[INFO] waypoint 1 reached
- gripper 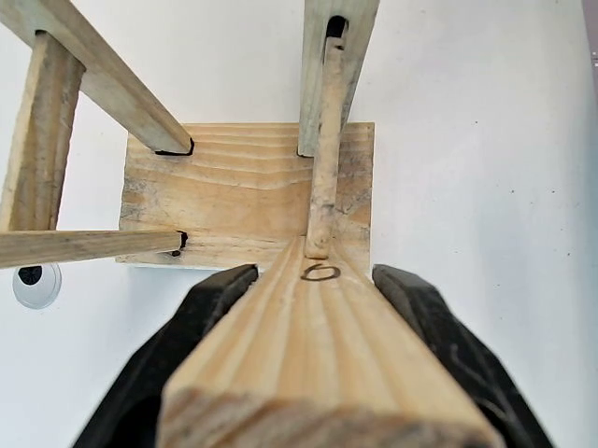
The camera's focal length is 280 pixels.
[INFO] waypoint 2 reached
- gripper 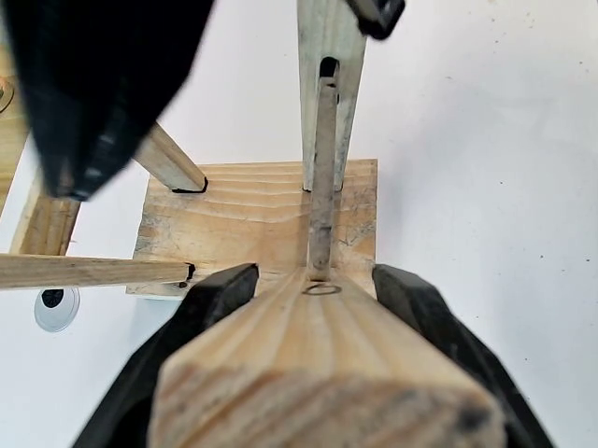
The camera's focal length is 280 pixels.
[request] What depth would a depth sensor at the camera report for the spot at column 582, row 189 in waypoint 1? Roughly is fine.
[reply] Roughly 25 centimeters from the viewpoint.
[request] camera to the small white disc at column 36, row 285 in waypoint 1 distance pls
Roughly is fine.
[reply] 28 centimeters.
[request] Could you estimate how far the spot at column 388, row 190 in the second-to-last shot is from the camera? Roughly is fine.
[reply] Close to 26 centimeters.
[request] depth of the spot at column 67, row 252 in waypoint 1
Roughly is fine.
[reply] Somewhere near 13 centimeters.
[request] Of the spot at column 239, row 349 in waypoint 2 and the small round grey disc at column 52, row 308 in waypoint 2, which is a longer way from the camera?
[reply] The small round grey disc at column 52, row 308 in waypoint 2 is deeper.
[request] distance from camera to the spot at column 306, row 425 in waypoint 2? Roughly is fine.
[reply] The spot at column 306, row 425 in waypoint 2 sits about 4 centimeters away.
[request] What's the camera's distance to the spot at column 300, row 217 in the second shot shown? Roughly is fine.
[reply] Depth: 21 centimeters.
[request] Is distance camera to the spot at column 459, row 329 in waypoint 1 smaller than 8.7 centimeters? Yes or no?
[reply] yes
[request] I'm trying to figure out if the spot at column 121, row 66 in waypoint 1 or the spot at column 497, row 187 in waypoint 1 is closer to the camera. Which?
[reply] The closer one is the spot at column 121, row 66 in waypoint 1.
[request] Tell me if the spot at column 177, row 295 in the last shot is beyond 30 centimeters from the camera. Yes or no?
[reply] no
